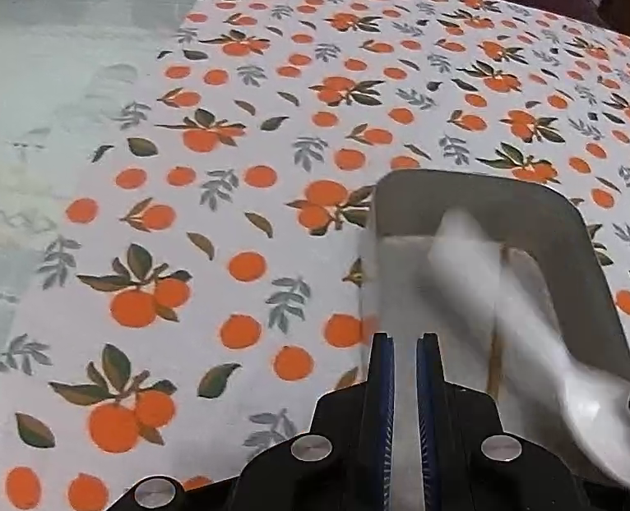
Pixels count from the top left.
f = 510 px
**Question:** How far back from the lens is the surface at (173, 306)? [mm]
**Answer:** The depth is 266 millimeters.

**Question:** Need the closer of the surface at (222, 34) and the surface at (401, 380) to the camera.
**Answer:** the surface at (401, 380)

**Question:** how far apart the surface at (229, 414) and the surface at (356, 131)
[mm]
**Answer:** About 231 millimeters, straight-line.

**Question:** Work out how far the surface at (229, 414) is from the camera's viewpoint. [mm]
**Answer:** It's 231 millimeters away.

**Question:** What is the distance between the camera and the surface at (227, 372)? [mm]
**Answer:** I'd estimate 245 millimeters.

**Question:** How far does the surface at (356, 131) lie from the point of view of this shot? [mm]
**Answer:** 372 millimeters.

